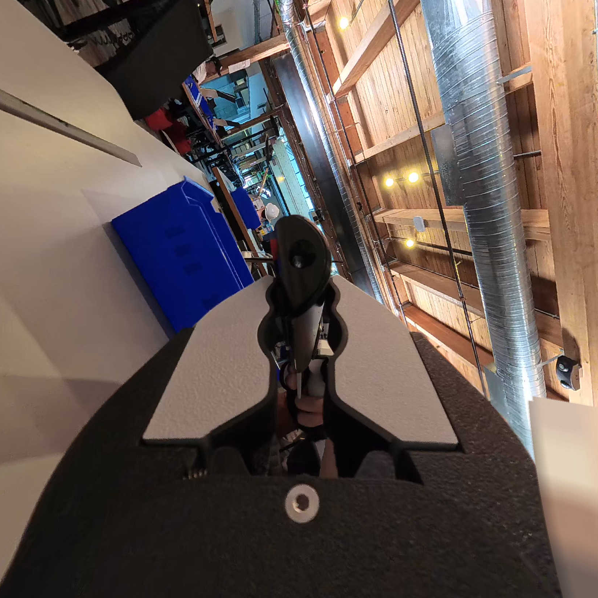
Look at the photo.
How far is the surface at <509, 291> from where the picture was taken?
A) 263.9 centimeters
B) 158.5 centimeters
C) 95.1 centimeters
A
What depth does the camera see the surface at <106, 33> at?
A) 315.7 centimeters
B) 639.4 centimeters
A
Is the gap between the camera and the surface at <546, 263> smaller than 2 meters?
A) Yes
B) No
B
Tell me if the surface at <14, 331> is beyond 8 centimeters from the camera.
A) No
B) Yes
B
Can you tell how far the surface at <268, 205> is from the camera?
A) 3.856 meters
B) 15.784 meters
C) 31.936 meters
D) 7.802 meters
A
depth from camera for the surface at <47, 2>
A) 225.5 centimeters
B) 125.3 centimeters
A
